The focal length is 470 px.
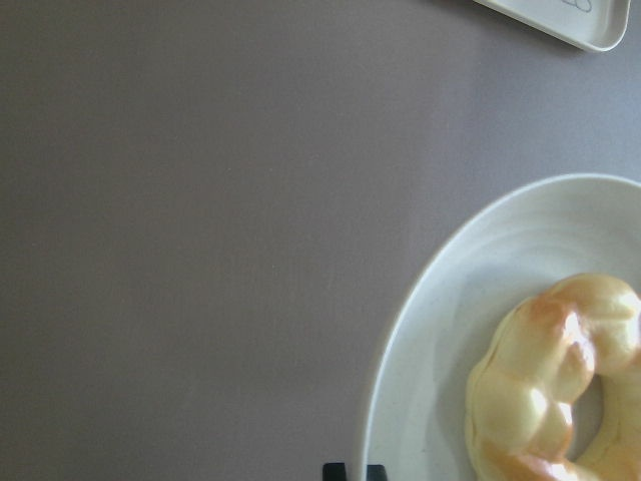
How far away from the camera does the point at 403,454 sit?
161 millimetres

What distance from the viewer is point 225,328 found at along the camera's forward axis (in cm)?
28.7

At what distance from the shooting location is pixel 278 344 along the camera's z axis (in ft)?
0.982

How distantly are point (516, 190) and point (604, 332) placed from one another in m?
0.209

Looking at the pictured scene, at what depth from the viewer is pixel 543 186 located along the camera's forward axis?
0.572ft

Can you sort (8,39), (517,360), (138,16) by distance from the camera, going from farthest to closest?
(138,16) > (8,39) > (517,360)

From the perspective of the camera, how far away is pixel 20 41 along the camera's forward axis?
0.804ft

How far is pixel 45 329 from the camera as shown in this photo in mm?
252

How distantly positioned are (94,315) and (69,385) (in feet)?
0.132

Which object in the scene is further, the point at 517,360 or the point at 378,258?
the point at 378,258

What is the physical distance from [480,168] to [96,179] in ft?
0.864

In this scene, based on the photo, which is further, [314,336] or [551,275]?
[314,336]

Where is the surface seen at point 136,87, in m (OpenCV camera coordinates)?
(-0.105, -0.089, 0.266)

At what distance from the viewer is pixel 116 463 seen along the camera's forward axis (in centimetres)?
26.6

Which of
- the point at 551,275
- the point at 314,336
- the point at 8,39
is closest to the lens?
the point at 551,275

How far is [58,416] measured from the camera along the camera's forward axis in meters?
0.255

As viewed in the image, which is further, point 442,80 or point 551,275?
point 442,80

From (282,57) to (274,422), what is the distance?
0.233 m

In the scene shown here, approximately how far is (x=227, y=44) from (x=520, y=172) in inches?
9.38

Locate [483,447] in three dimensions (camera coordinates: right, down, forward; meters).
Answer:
(0.056, 0.071, 0.162)

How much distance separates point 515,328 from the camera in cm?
16.7

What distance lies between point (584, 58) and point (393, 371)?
360mm

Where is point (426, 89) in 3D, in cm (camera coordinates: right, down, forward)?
(7.5, -11.0, 33.4)
